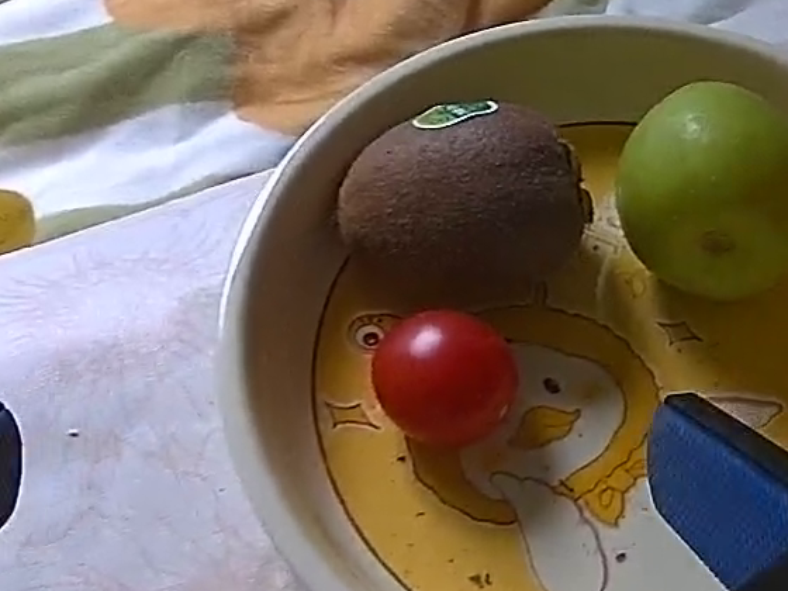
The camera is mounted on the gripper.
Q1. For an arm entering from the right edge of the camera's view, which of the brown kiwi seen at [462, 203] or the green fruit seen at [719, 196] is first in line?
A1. The green fruit

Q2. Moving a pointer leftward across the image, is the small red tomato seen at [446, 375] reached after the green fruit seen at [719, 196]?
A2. Yes

